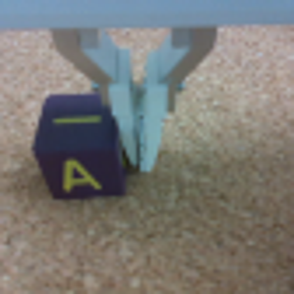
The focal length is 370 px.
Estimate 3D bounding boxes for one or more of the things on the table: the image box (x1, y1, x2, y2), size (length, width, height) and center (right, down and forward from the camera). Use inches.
dark purple cube: [32, 94, 126, 200]; [1.4, 1.3, 1.4]; [-1.1, 0.0, 6.6] in

